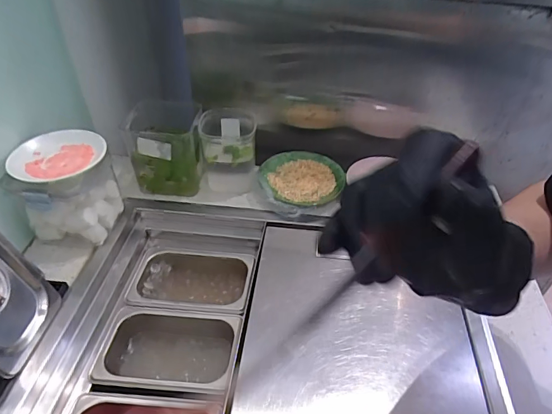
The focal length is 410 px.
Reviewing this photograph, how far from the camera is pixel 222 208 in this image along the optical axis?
0.636 m

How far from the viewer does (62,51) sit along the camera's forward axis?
0.613m

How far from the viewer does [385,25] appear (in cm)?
71.8

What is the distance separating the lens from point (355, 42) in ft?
2.555

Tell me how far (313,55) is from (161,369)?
0.677m

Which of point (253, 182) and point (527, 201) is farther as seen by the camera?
point (253, 182)

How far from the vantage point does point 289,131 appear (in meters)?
0.777

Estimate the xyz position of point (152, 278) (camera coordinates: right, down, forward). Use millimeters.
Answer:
(-183, 107, 609)

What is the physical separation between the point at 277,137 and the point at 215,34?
249 millimetres

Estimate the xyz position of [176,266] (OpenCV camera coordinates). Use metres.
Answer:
(-0.155, 0.093, 0.638)

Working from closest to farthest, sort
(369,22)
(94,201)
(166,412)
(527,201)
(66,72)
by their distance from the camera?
(527,201) → (166,412) → (94,201) → (66,72) → (369,22)

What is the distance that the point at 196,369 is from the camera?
0.527 meters

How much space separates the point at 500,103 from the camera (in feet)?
2.050

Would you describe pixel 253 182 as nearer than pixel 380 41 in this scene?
Yes

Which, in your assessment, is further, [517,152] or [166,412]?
[517,152]

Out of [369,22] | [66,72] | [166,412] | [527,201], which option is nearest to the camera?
[527,201]

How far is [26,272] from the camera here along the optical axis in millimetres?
459

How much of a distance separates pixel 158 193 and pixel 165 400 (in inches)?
12.69

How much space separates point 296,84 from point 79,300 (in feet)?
2.309

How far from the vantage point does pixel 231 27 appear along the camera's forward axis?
32.49 inches

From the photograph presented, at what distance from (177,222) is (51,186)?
0.184 m

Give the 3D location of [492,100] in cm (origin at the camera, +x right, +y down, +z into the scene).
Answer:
(34.0, -16.6, 62.9)

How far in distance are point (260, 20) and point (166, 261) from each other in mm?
494
